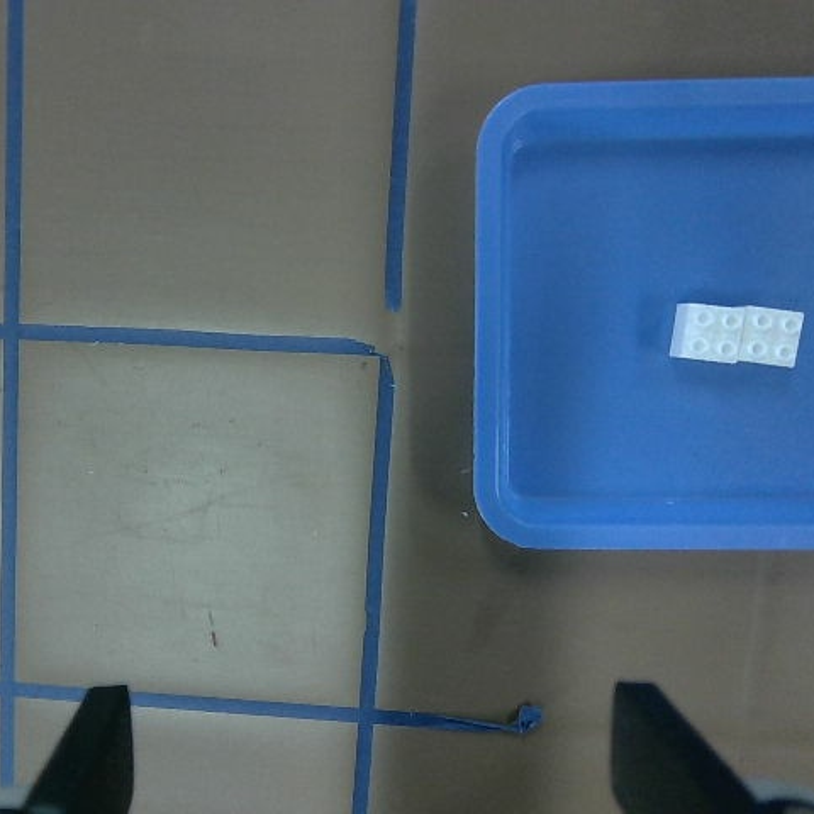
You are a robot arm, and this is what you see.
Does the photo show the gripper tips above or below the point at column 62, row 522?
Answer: In the photo, the gripper tips are below the point at column 62, row 522.
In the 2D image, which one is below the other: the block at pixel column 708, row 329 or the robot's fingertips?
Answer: The robot's fingertips appear below the block at pixel column 708, row 329 in the 2D image.
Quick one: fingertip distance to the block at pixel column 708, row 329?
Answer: 14.9 in away.
